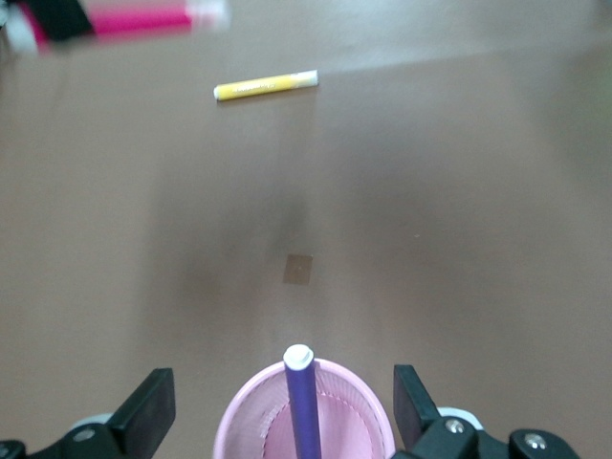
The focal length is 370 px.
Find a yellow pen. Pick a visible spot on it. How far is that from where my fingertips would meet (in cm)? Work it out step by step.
Where the fingertips would meet: pixel (285, 373), depth ≈ 16.4 cm
Yellow pen: pixel (228, 91), depth ≈ 48.2 cm
Forward = object depth − fingertip depth = 48.2 − 16.4 = 31.8 cm
Right of the fingertips ≈ -9.5 cm
Down from the fingertips ≈ -24.8 cm
Distance = √(forward² + right² + down²) = √(31.8² + (-9.5)² + (-24.8)²) = 41.4 cm
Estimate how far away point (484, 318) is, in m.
0.31
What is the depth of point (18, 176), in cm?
44.6
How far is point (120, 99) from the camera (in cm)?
50.9
